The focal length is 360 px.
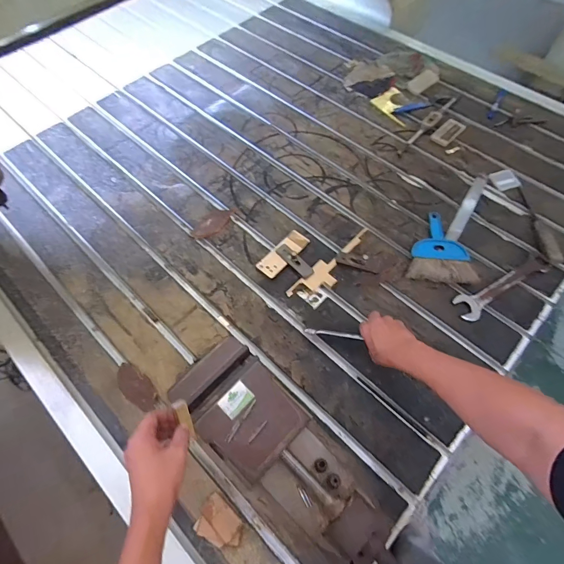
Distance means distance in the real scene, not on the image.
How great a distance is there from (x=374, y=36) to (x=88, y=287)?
1.240 metres

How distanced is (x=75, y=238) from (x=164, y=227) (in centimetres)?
20.9

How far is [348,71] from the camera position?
3.765 feet

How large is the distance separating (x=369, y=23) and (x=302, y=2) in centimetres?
27.8

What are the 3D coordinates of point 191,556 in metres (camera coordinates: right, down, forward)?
(-0.141, 0.429, 0.565)

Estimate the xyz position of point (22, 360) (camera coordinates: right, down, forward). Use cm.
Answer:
(-51.7, 15.7, 72.0)

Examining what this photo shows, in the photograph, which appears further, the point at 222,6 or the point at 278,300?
the point at 222,6

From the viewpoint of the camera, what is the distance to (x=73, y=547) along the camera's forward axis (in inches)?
51.33

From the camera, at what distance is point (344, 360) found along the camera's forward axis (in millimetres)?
716

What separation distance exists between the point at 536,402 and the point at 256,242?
2.002 ft

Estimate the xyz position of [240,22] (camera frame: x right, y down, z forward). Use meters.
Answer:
(-0.149, -0.929, 1.294)

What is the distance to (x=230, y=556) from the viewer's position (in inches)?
22.01

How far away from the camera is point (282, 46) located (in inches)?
48.29

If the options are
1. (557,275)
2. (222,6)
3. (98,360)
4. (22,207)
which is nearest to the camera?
(98,360)

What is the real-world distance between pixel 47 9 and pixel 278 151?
0.555 metres

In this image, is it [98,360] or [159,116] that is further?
[159,116]

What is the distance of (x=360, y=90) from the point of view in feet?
3.583

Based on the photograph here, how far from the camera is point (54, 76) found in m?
1.169

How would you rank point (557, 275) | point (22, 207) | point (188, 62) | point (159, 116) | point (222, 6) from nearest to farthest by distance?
point (557, 275), point (22, 207), point (159, 116), point (188, 62), point (222, 6)

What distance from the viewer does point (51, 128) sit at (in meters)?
1.063

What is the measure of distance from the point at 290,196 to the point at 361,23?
34.11 inches

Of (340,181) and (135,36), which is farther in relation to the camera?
(135,36)

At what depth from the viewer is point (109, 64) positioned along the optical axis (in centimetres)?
119.9
